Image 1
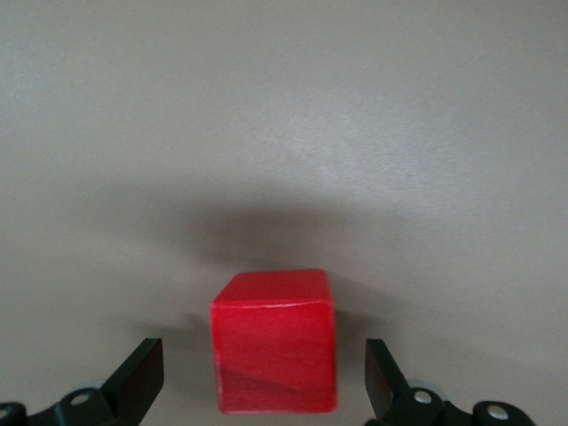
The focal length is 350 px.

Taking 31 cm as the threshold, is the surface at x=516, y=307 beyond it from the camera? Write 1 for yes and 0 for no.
0

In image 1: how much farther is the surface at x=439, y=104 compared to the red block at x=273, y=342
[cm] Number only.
3.3

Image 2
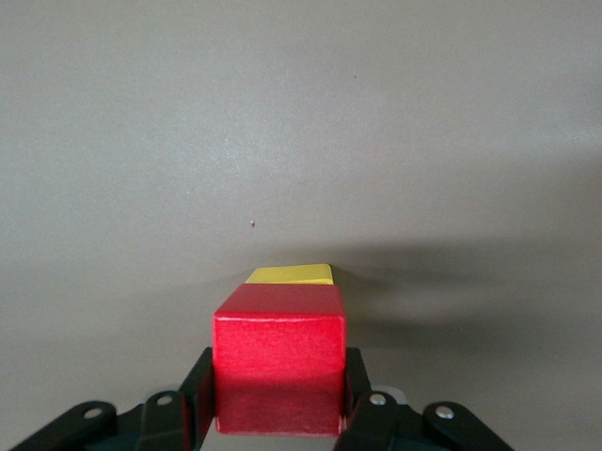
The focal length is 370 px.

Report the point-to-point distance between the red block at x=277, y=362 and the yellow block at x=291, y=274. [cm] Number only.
8.3

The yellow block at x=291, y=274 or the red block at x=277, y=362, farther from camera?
yellow block

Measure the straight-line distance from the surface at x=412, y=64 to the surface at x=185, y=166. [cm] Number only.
15.6

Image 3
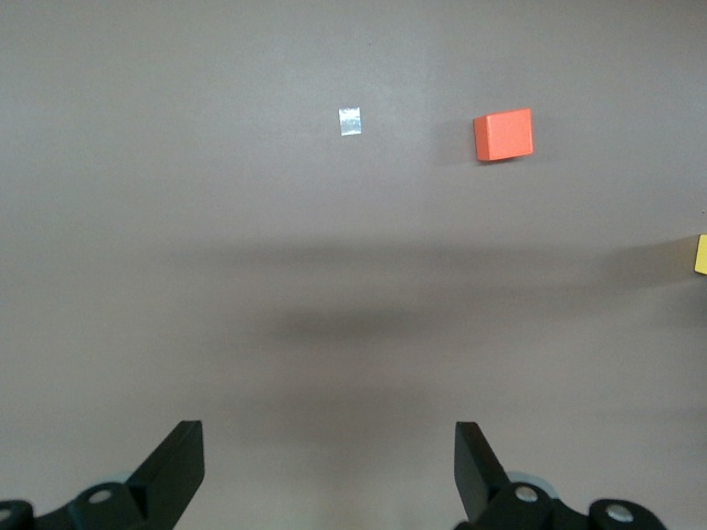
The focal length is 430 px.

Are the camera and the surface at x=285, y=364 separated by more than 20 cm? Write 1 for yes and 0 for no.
1

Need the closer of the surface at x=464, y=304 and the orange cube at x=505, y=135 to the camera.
orange cube at x=505, y=135

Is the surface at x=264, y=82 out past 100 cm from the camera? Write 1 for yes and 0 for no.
0

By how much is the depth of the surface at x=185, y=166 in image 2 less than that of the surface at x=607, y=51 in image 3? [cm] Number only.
25.3

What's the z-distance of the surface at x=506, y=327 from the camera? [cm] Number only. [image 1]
16.9

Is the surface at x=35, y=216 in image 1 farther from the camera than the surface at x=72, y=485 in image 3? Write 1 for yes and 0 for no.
0

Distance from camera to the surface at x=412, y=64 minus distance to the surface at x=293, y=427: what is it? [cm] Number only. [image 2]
8.4

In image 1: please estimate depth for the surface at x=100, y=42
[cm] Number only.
16.3

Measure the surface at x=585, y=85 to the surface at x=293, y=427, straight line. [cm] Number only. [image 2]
25.6

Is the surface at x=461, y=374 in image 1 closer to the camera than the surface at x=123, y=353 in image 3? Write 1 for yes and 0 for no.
1

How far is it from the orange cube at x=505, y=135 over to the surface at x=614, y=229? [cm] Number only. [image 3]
20.8

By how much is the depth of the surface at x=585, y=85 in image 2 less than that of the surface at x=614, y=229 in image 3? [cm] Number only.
32.2

